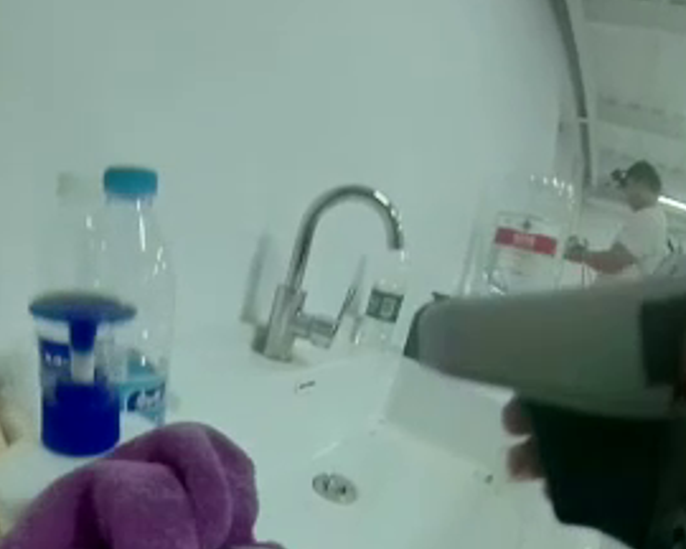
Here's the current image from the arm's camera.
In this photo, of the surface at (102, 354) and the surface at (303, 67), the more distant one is the surface at (303, 67).
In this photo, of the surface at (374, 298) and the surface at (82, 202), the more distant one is the surface at (374, 298).
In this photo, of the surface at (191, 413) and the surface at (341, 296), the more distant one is the surface at (341, 296).
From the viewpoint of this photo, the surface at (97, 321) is 10 centimeters away.
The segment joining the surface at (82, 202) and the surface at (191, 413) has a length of 26 centimeters.
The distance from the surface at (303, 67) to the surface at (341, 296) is 42 centimeters.
